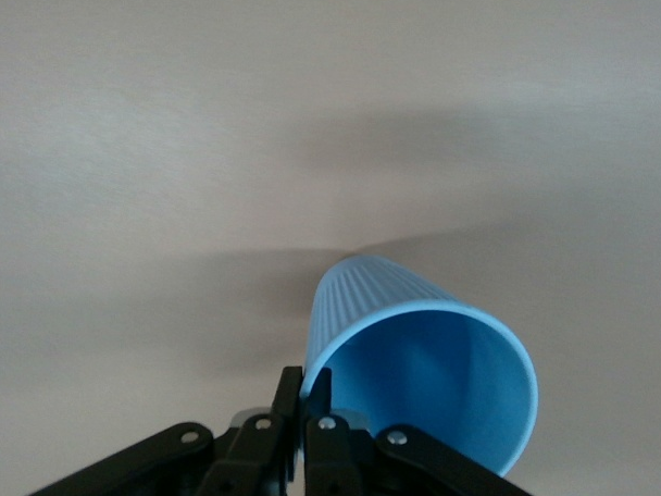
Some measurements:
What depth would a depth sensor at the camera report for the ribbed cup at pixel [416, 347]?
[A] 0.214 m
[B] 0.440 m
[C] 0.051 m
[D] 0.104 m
[A]
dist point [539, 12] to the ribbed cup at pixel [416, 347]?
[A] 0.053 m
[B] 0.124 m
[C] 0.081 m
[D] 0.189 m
[D]
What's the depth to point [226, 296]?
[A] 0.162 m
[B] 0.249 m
[B]
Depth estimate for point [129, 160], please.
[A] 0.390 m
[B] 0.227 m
[B]
